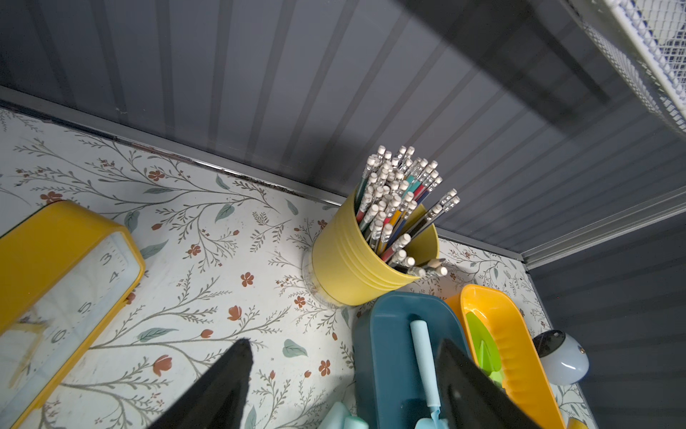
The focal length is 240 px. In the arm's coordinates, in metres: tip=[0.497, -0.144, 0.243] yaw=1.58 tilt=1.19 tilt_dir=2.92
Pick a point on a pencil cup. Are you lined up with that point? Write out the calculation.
Pencil cup: at (348, 260)
Spot straight below the gripper: (237, 389)
Gap right in the image ≈ 0.061 m
Gap up in the image ≈ 0.096 m
Image right, in the arm's axes = (cos(yaw), sin(yaw)) = (cos(1.58), sin(1.58)) = (-0.009, 1.000)
Image up, in the arm's axes = (-sin(yaw), cos(yaw)) = (-1.000, -0.009)
Move = gap right × image right + gap up × image up = 0.061 × (-0.009, 1.000) + 0.096 × (-1.000, -0.009) = (-0.097, 0.060) m
Target = tip + move = (0.497, -0.144) + (-0.097, 0.060) = (0.400, -0.084) m
Distance to move = √((-0.097)² + 0.060²) = 0.114 m
Lined up (within 0.02 m)? 0.114 ≥ 0.02, so no
